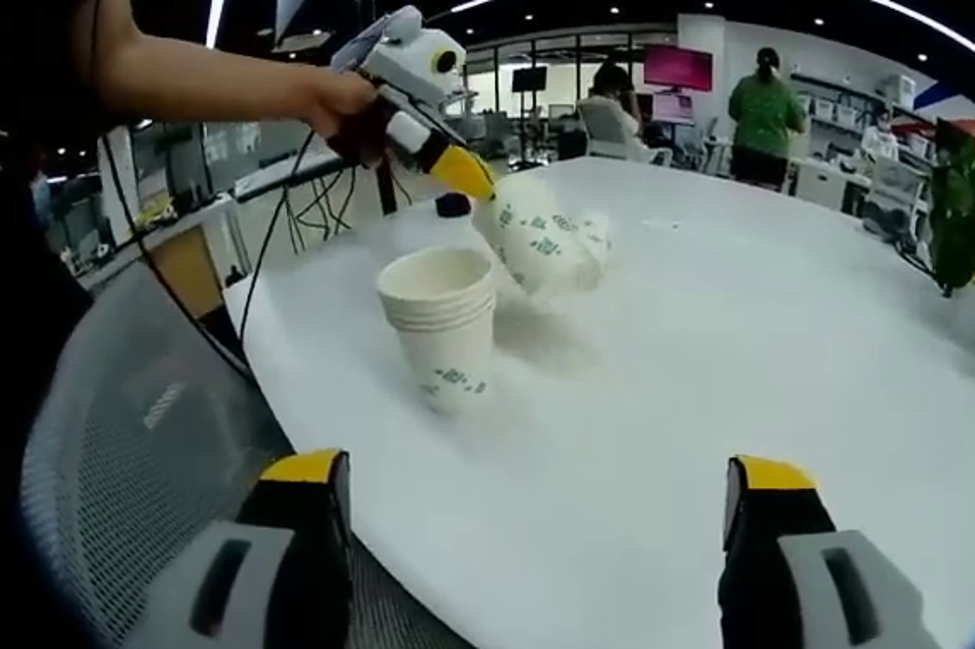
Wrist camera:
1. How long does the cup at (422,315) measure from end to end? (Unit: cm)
11.4 centimeters
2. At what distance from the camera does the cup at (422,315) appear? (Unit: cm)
20.0 centimeters
